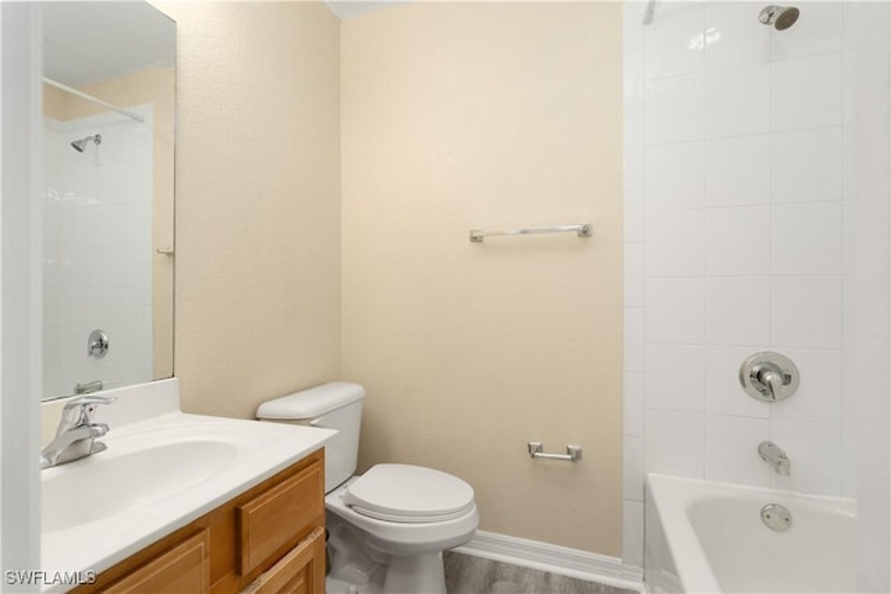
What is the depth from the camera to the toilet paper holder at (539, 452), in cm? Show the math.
Opposite edges: (527, 449), (582, 454)
Actual size across the line of sight ≈ 22.3 cm
Apparent size = √((582 - 527)² + (454 - 449)²) = 55 px
Focal length ≈ 420 px
Depth = focal length · actual size / apparent size = 420 · 22.3 / 55 = 170.3 cm
